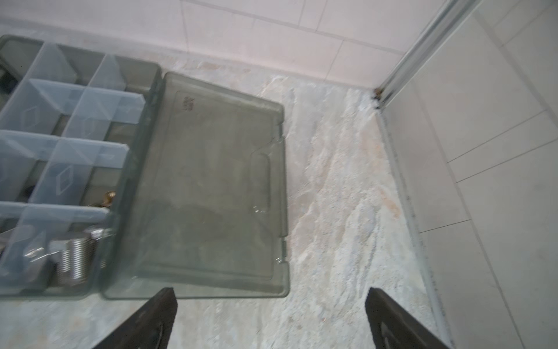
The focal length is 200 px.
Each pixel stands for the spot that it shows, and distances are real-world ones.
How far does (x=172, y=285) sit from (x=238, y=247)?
0.086 m

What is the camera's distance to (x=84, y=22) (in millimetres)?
355

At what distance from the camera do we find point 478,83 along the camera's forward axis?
320mm

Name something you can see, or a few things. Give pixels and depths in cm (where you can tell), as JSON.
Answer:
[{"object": "screws", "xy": [75, 256], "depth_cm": 19.3}, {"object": "brass nut", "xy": [109, 198]}]

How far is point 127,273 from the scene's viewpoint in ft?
0.751

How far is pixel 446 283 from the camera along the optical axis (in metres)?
0.312

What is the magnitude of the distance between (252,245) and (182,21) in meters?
0.402

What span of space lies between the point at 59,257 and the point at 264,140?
288 millimetres

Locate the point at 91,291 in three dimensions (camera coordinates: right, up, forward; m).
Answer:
(-0.168, -0.093, 0.184)

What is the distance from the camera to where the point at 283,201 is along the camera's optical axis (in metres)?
0.307

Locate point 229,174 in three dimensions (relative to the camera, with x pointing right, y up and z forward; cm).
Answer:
(-6.3, 1.6, 30.4)

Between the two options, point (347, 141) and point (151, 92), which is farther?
point (347, 141)

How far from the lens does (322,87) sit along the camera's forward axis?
0.441 meters

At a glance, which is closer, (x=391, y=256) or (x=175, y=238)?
(x=175, y=238)

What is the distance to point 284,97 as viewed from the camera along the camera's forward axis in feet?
1.322

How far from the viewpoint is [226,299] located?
241 mm

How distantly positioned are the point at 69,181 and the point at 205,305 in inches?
8.41
